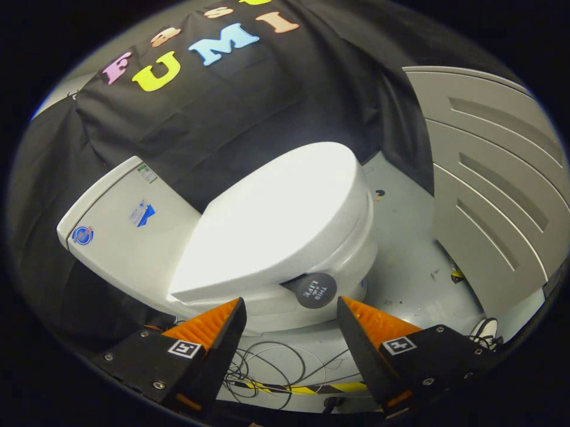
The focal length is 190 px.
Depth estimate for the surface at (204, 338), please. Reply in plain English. Its depth is about 8.0 centimetres.
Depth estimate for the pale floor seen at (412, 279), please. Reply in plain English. Its depth is about 44.9 centimetres.
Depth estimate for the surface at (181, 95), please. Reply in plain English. Its depth is about 76.0 centimetres.
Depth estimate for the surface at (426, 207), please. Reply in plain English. Its depth is about 60.3 centimetres.
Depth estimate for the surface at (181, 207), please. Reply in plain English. Its depth is about 47.4 centimetres.
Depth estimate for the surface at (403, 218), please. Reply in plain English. Its depth is about 63.1 centimetres.
